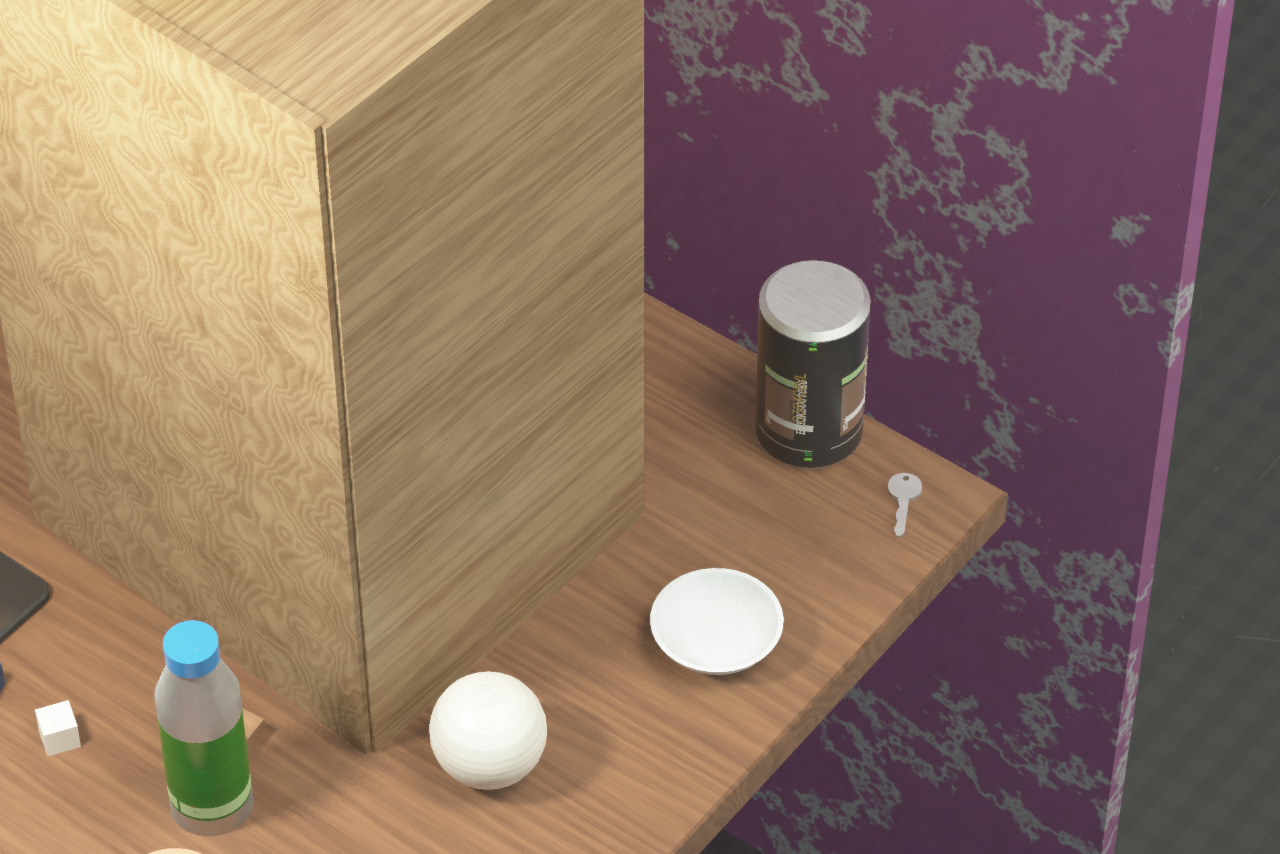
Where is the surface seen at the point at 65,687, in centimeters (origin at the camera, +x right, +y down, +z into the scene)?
(-33.5, 15.2, 245.1)

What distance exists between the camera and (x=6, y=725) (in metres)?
2.43

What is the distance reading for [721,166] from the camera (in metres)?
2.82

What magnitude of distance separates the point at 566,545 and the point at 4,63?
470 millimetres

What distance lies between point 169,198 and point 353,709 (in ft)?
1.18

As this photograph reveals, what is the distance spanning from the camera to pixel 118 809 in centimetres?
239.3

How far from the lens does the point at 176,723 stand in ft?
7.56

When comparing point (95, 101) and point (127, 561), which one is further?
point (127, 561)

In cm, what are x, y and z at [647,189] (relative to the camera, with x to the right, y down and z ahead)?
(0.5, -16.3, 289.2)

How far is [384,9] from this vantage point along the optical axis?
6.885 ft

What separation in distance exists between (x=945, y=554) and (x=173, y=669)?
1.630ft

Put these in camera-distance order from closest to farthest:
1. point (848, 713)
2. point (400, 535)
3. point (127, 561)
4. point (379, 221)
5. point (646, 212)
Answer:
point (379, 221)
point (400, 535)
point (127, 561)
point (646, 212)
point (848, 713)

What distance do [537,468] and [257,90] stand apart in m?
0.41

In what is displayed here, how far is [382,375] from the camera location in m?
2.21

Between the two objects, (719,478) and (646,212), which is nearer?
(719,478)

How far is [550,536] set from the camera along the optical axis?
245.4 centimetres

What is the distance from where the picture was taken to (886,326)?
281.7 centimetres
